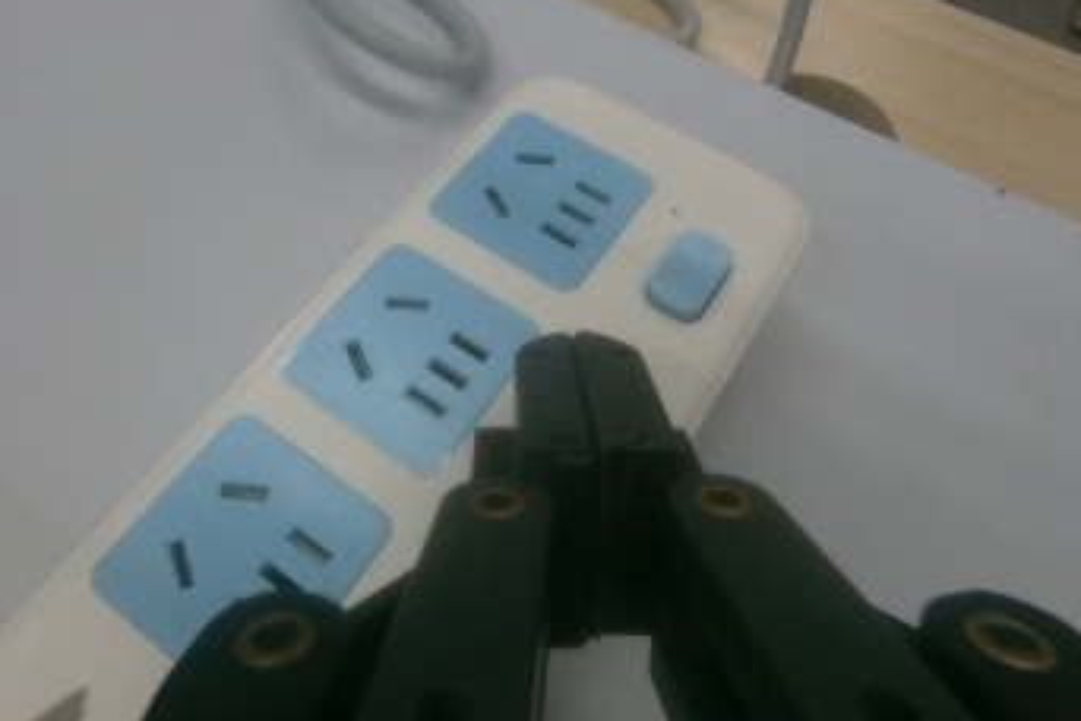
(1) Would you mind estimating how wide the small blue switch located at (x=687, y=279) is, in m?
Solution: Probably around 0.011 m.
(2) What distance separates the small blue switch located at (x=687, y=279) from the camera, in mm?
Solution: Roughly 128 mm from the viewpoint.
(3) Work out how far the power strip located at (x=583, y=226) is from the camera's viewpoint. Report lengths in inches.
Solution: It's 5.3 in away.
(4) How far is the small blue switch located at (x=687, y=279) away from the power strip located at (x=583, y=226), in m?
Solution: That's roughly 0.023 m.
